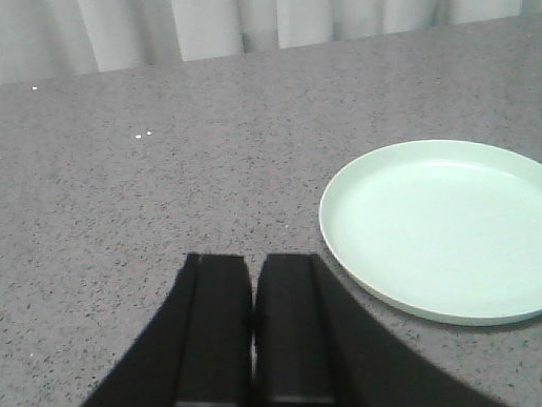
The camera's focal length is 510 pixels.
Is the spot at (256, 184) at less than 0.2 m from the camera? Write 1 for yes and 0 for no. 0
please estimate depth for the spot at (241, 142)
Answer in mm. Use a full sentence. In this image, the depth of the spot at (241, 142) is roughly 514 mm.
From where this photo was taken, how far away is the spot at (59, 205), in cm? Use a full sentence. Measured from the camera, the spot at (59, 205) is 46.5 cm away.
